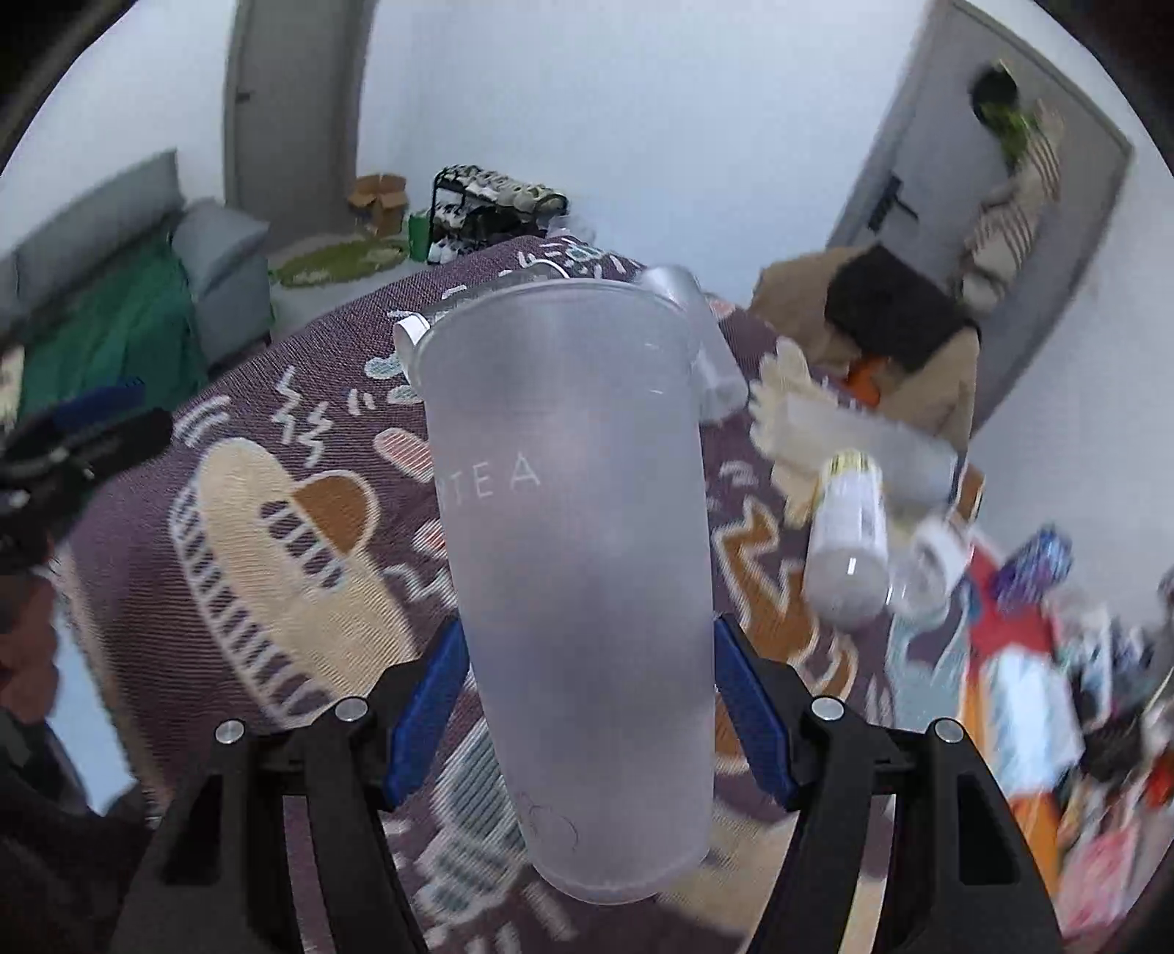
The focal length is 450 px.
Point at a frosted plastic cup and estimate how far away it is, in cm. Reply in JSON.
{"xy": [560, 405], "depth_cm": 9.7}
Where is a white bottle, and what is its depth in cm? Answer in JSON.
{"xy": [845, 577], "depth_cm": 25.9}
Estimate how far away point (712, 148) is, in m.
1.206
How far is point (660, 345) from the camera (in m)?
0.106
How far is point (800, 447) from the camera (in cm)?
36.1
